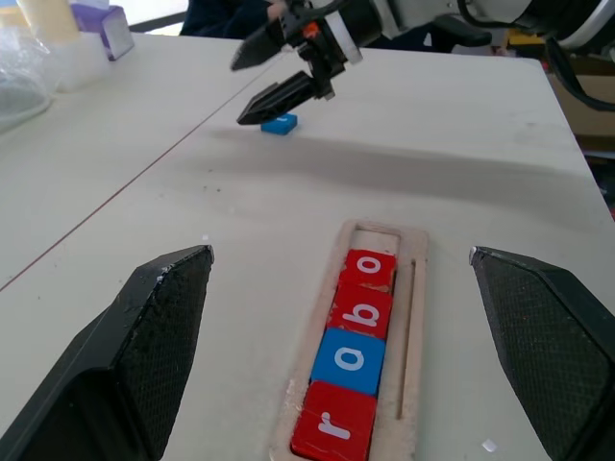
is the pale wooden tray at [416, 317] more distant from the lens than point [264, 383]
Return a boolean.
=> True
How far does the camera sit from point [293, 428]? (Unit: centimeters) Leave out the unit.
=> 16.2
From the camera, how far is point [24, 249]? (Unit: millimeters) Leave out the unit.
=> 249
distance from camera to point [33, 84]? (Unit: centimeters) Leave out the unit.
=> 40.7
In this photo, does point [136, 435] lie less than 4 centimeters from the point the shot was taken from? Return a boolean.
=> False
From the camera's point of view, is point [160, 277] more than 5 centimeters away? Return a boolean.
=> True
